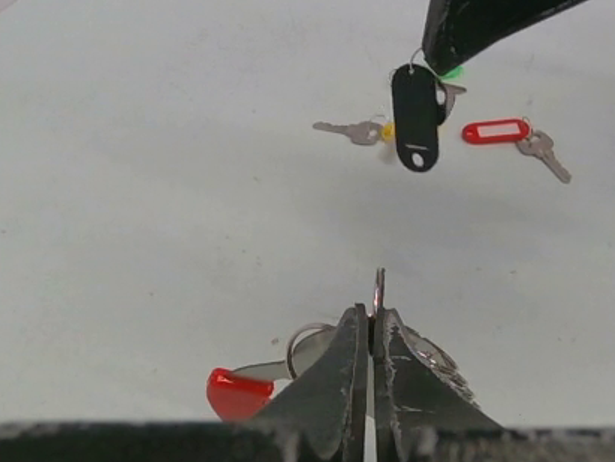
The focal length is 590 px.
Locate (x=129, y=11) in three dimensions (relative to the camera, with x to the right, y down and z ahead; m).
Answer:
(-0.174, -0.217, 0.608)

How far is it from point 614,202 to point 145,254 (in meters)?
0.306

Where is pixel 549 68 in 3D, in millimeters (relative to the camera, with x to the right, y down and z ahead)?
(197, -133, 460)

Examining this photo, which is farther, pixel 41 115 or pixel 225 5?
pixel 225 5

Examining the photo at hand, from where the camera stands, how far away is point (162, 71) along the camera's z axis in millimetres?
530

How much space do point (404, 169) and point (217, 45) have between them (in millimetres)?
237

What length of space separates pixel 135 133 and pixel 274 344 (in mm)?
231

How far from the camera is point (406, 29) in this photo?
525 millimetres

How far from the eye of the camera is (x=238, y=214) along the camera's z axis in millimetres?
402

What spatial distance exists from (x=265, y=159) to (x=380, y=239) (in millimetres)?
116

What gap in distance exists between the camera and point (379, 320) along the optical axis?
0.132m

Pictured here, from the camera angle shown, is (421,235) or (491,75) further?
(491,75)

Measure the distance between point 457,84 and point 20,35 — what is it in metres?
0.424

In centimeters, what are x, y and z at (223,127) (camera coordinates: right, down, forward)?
(-6.3, -7.9, 46.6)

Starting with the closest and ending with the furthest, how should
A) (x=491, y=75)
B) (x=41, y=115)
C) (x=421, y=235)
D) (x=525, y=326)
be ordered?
(x=525, y=326), (x=421, y=235), (x=491, y=75), (x=41, y=115)

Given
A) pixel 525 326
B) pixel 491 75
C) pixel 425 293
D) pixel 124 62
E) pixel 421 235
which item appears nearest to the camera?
pixel 525 326

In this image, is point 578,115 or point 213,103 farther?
point 213,103

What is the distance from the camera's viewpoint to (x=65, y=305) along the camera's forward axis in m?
0.373

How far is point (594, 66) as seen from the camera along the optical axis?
45.4cm

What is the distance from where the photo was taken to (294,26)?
0.552 m

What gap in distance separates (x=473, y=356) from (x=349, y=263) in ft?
0.315

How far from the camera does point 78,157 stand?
46.6cm

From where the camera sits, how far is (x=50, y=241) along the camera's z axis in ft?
1.349
